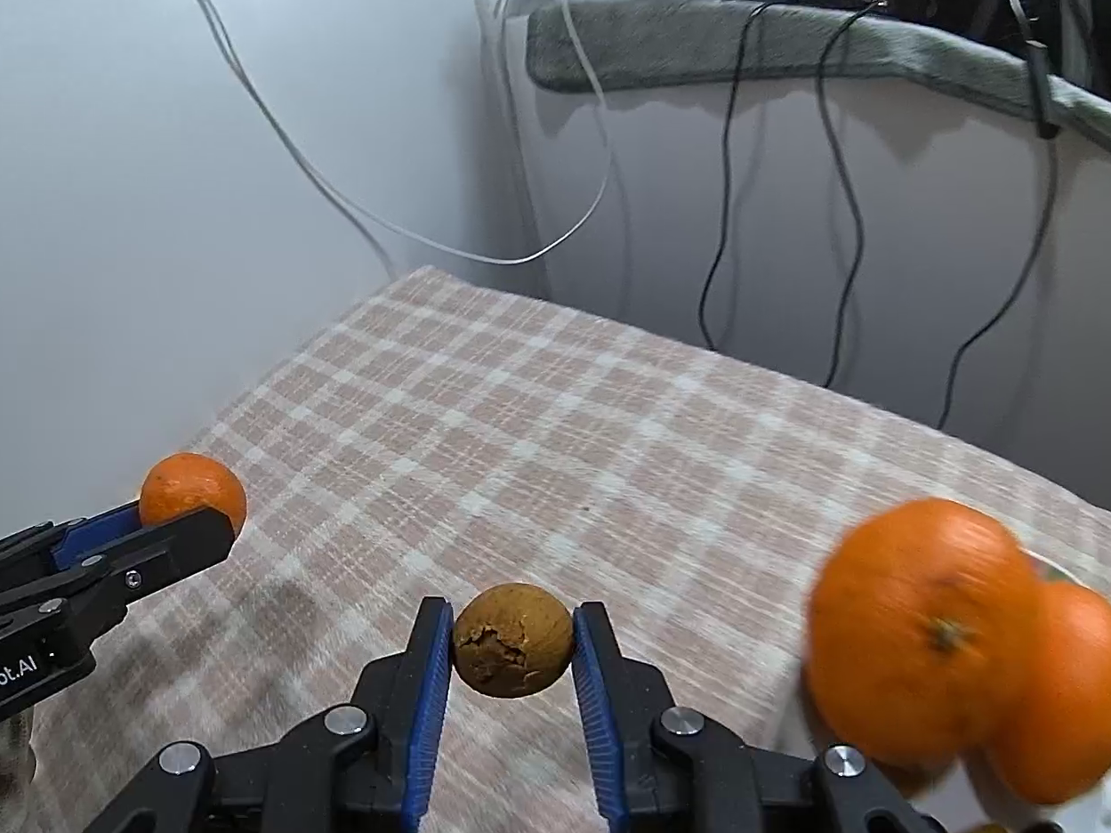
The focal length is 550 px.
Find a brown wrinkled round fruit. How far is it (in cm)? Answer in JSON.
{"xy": [512, 637], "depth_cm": 10.6}
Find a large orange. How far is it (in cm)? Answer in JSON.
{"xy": [923, 605], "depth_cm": 9.6}
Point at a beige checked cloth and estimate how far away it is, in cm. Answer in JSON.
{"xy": [458, 440], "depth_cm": 28.2}
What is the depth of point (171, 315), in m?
0.30
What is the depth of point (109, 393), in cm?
28.3
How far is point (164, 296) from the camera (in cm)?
28.9
